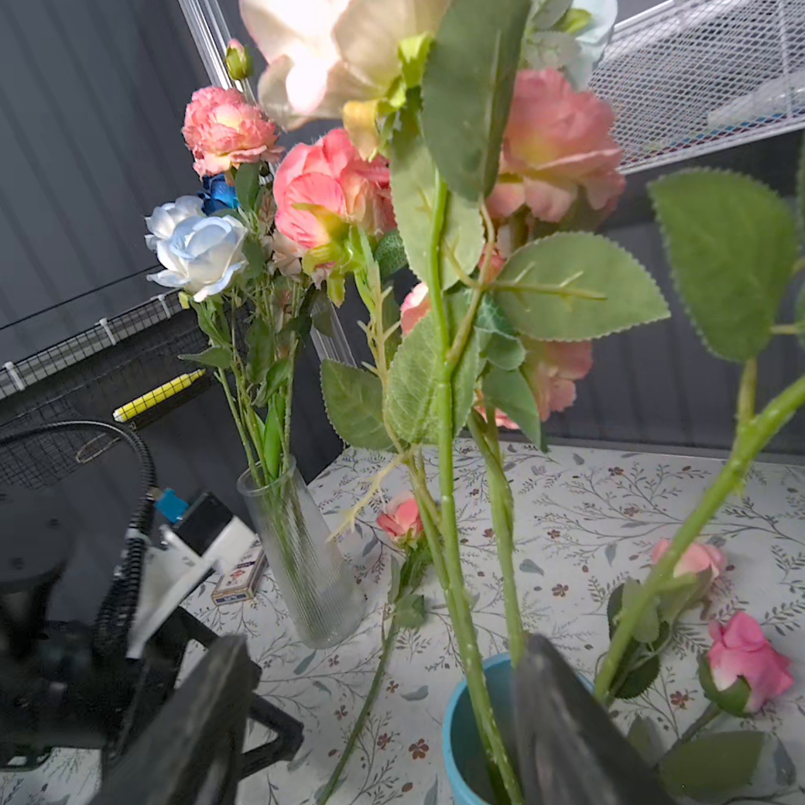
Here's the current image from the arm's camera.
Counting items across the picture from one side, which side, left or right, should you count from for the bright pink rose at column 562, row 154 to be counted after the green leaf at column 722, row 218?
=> right
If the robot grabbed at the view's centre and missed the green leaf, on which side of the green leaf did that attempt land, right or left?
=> left
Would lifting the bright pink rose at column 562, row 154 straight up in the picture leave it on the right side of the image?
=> yes
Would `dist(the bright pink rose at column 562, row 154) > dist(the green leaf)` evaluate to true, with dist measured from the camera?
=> yes
